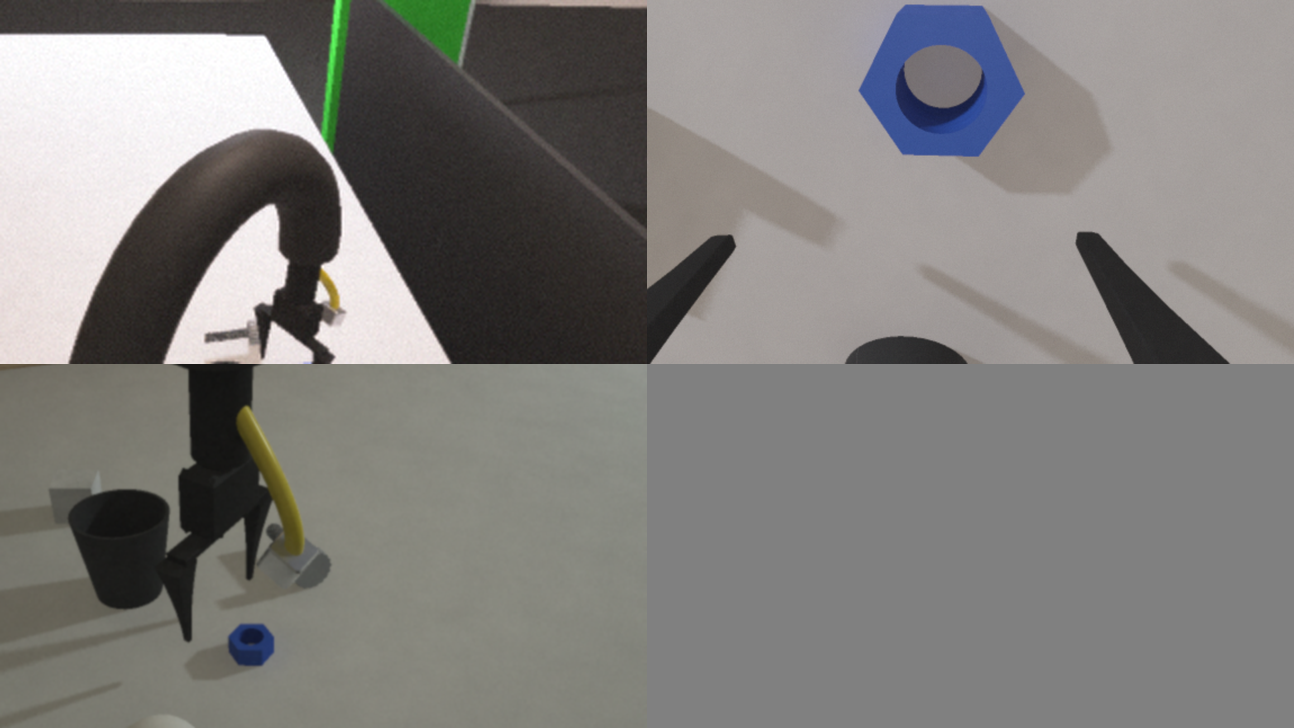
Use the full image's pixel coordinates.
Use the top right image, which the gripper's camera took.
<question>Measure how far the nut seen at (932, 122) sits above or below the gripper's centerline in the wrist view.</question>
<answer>1 inch up</answer>
